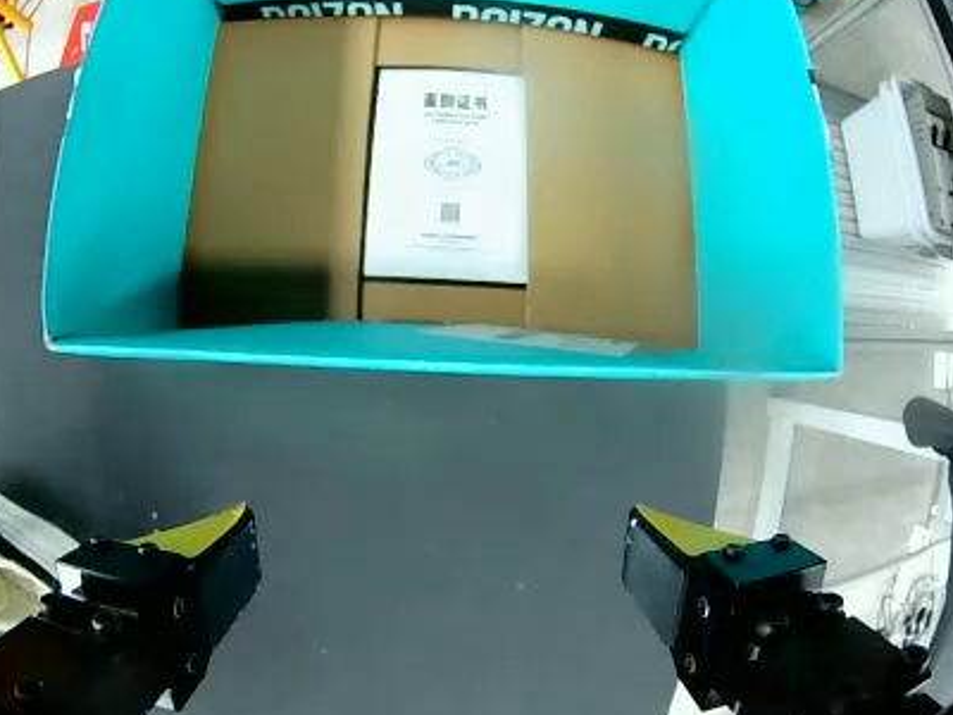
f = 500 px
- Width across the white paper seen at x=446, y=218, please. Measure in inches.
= 4.4
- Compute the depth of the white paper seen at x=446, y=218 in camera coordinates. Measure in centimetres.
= 34.5
